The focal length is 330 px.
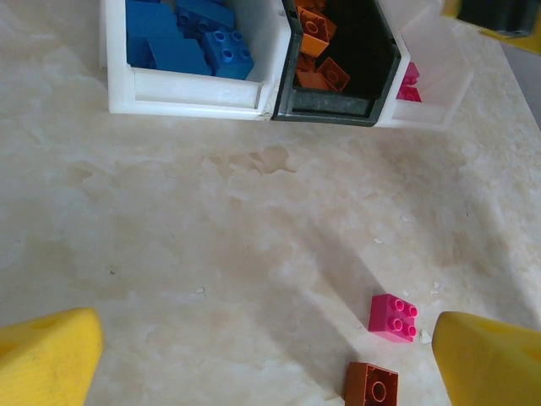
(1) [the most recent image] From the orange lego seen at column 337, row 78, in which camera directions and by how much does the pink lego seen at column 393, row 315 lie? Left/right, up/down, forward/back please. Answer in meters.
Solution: Right 0.033 meters / down 0.217 meters / back 0.062 meters.
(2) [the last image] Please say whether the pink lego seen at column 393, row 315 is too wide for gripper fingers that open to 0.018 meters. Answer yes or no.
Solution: Yes.
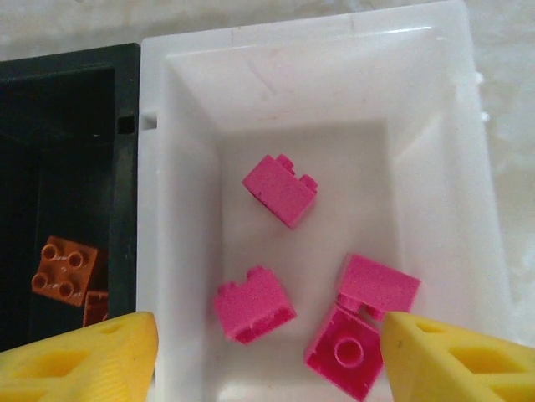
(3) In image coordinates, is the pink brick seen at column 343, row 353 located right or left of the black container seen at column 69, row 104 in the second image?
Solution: Right.
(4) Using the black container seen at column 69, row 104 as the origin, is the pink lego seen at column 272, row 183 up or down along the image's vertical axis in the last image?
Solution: Down.
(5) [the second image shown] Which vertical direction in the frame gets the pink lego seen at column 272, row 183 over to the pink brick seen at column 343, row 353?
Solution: Down.
